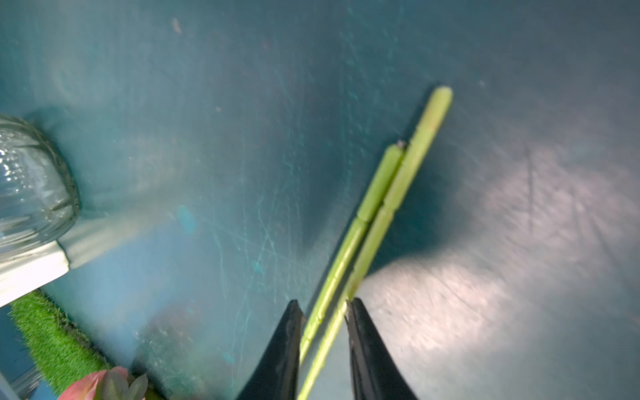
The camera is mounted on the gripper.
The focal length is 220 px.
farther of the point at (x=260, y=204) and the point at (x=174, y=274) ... point at (x=174, y=274)
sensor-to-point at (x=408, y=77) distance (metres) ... 0.07
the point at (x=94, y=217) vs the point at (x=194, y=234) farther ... point at (x=94, y=217)
